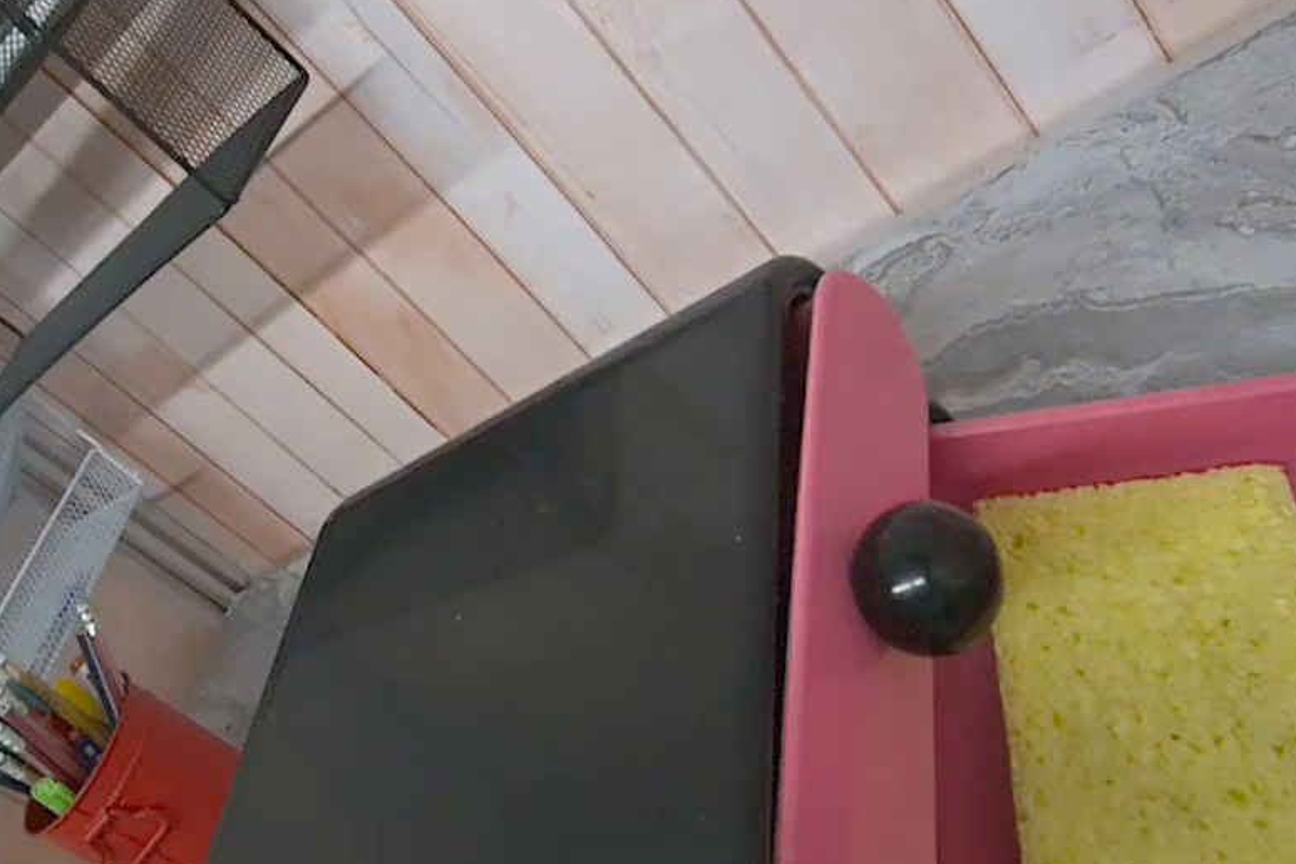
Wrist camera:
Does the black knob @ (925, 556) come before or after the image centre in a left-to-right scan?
after

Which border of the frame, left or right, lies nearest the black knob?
right

